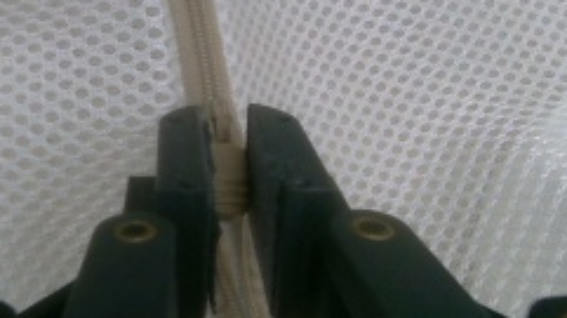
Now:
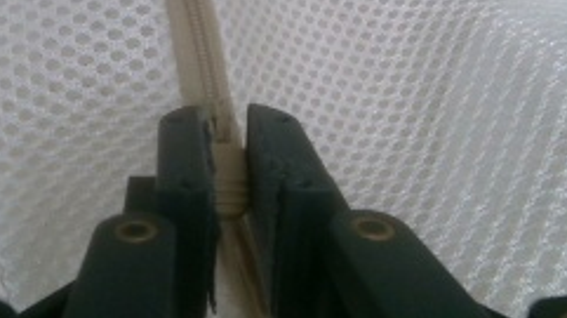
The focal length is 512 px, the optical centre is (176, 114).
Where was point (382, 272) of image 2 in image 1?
on the gripper
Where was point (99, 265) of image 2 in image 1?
on the gripper
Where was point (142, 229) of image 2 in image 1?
on the gripper
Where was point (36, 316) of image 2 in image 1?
on the gripper
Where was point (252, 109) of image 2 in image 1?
on the gripper
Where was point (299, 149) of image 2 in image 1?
on the gripper
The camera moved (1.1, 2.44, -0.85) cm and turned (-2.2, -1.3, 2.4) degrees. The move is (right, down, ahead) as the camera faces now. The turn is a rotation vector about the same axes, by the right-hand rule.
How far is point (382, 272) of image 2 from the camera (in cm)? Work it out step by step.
In image 1: it moves with the camera, so can't triangulate
Depth ≈ 6.2 cm
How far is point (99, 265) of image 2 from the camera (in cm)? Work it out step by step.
In image 1: it moves with the camera, so can't triangulate
Depth ≈ 6.5 cm
